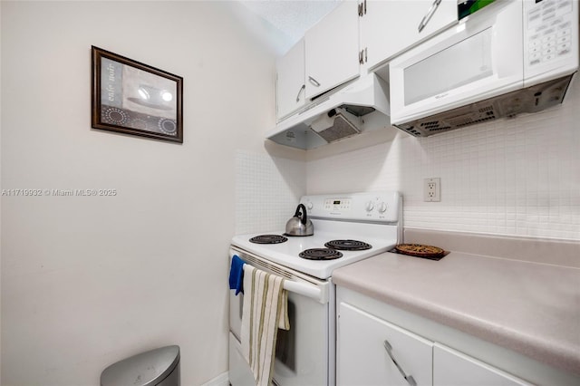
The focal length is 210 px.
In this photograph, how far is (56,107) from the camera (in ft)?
3.01

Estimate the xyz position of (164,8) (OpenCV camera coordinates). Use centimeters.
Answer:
(-71, -105, 121)

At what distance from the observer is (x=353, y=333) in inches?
28.0

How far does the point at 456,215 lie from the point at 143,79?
176cm

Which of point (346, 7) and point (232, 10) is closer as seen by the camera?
point (346, 7)

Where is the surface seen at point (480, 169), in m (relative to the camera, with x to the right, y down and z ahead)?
(0.90, -0.11, 1.00)

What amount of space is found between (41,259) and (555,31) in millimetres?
1933

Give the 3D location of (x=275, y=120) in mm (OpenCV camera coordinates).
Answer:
(-111, -578, 1688)

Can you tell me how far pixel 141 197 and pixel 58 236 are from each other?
1.10ft

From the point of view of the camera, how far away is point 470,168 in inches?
40.5

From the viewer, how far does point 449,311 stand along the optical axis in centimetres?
51

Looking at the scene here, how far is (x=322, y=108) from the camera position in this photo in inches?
44.9

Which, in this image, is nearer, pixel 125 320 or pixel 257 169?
pixel 125 320

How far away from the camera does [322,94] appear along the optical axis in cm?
133

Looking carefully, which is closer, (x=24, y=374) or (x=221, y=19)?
(x=24, y=374)

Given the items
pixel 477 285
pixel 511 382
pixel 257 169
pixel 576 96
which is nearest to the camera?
pixel 511 382

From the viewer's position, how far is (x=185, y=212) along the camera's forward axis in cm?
125

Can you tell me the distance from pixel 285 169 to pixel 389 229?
0.91 m

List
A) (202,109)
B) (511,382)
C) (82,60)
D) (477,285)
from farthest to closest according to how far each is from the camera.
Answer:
1. (202,109)
2. (82,60)
3. (477,285)
4. (511,382)

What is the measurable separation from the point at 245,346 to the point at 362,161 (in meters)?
1.28

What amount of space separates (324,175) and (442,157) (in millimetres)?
811

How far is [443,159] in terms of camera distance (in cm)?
111

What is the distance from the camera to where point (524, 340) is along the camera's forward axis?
1.36 ft
